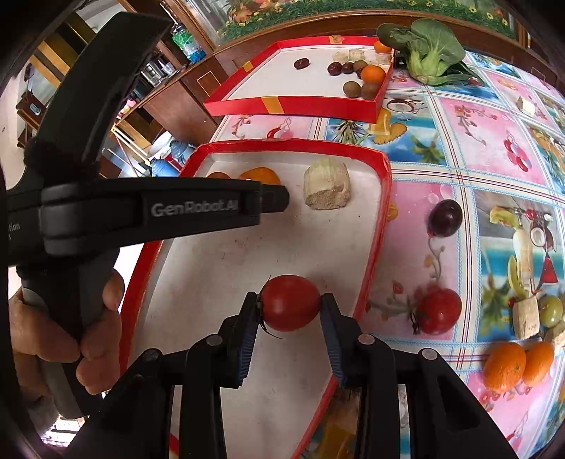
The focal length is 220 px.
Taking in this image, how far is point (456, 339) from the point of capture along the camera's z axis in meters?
0.11

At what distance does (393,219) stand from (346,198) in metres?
0.04

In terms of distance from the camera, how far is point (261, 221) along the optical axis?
187 millimetres

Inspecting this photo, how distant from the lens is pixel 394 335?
0.13 metres

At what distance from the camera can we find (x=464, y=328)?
107 mm

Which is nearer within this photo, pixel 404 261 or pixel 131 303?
pixel 404 261

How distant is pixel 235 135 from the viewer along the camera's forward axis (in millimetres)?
258

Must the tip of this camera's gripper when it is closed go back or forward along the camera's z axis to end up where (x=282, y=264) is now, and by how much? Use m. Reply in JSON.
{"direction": "forward", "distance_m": 0.038}

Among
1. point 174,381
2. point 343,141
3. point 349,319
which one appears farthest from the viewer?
point 343,141

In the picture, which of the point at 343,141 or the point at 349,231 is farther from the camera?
the point at 343,141

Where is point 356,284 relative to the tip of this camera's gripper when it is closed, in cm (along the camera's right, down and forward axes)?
(4.6, -0.8, 1.6)

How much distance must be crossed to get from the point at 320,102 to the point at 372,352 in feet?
0.77

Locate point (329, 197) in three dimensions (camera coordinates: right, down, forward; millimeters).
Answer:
(30, -33, 154)

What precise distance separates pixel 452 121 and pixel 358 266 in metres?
0.20

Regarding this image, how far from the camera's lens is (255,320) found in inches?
4.03

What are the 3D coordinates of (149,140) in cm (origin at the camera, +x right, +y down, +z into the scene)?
(-122.6, -90.7, 148.2)

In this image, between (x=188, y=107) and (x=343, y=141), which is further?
(x=188, y=107)

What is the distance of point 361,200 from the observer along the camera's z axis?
16.7 cm

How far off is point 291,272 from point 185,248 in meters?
0.12

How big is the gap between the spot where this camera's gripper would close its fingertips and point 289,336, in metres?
0.04

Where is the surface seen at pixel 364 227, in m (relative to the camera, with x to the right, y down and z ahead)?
(0.058, -0.012, 0.159)

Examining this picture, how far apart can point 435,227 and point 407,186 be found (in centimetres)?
4.8

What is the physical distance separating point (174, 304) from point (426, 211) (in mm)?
242

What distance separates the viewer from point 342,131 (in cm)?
20.6

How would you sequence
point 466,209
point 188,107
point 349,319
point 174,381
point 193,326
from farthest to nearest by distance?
point 188,107, point 193,326, point 466,209, point 349,319, point 174,381

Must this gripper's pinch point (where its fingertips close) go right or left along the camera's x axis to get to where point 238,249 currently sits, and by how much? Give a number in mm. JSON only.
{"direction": "left", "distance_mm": 44}

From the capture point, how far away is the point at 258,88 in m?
0.29
